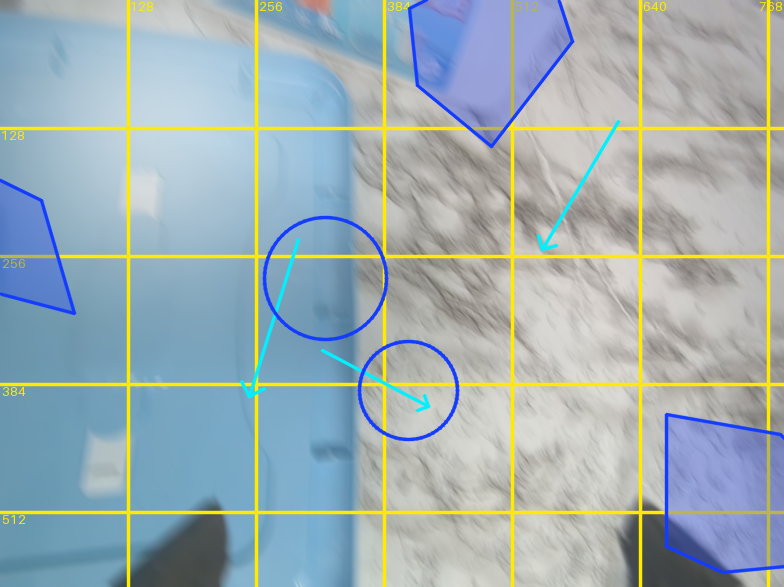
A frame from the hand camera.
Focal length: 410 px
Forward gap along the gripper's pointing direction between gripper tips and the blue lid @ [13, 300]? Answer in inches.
5.1in forward.
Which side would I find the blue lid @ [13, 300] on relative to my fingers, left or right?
Left, no doubt.
